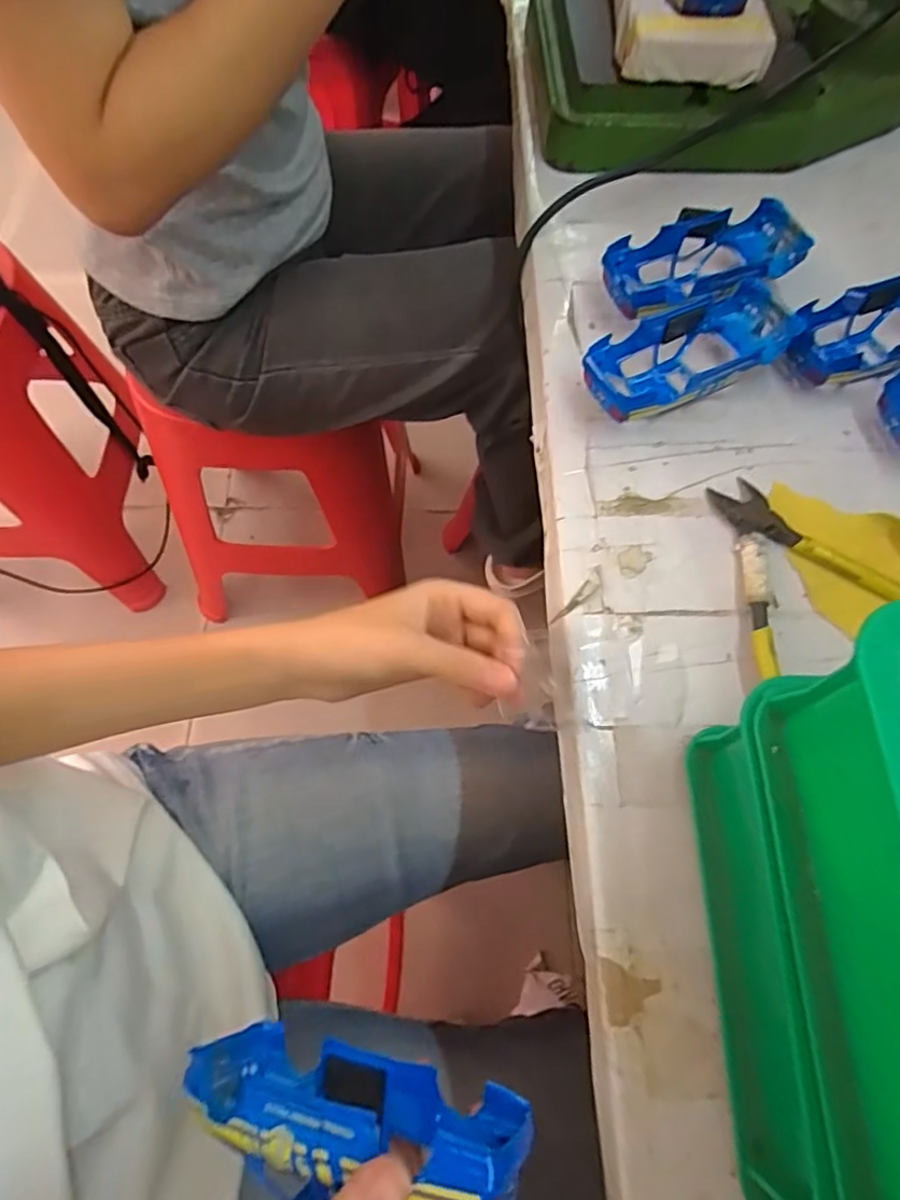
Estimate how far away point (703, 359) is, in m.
0.374
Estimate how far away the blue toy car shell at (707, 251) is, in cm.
42.6
